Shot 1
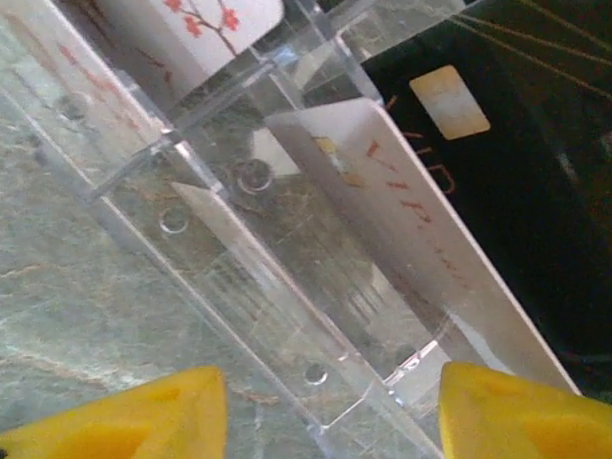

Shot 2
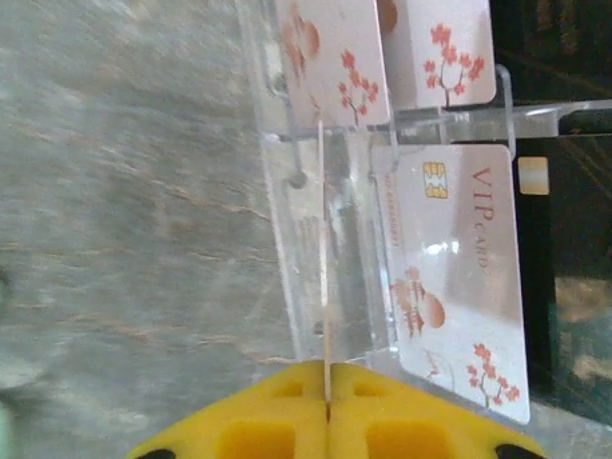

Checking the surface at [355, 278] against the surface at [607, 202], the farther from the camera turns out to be the surface at [355, 278].
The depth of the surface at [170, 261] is 19.7 centimetres.
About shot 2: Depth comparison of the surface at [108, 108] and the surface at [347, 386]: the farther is the surface at [108, 108].
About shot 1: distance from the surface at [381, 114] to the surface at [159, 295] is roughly 10.0 centimetres
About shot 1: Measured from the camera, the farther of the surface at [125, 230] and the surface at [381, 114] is the surface at [125, 230].
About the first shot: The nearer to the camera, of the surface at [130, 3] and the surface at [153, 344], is the surface at [130, 3].
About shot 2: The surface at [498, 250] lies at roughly 14.8 centimetres from the camera.
